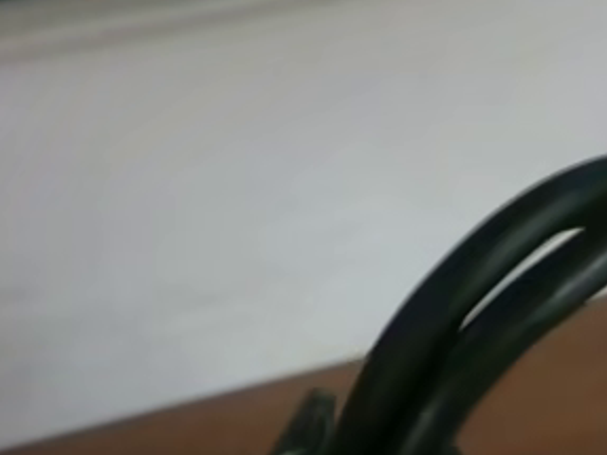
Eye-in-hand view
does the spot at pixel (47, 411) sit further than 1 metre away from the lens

no

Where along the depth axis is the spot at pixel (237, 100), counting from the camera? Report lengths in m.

0.513 metres

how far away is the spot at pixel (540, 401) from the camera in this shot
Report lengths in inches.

23.9 inches

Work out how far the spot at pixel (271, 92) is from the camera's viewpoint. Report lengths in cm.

51.3 centimetres

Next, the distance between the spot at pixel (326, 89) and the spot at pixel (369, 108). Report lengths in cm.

3.8 centimetres

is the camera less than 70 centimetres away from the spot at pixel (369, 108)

yes

